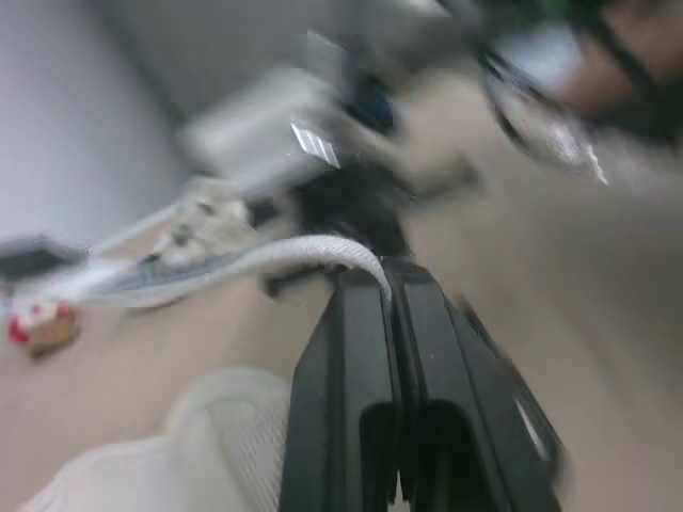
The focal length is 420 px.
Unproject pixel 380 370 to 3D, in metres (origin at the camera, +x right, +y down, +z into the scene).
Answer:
(0.005, 0.017, 0.061)

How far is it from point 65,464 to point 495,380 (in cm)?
30.2

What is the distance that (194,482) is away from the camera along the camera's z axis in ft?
0.66

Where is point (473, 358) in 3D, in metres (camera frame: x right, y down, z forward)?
(0.020, 0.016, 0.063)

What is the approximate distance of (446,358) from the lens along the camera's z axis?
6.2cm

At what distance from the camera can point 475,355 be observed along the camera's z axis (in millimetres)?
64

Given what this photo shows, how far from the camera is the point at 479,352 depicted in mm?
65

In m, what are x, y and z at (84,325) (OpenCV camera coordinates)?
(-0.285, 0.079, 0.459)

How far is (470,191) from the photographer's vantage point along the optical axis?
328mm

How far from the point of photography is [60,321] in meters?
0.44

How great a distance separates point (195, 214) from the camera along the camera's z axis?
0.38 meters

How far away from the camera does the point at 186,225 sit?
37.5 centimetres

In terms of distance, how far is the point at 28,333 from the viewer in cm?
43.7
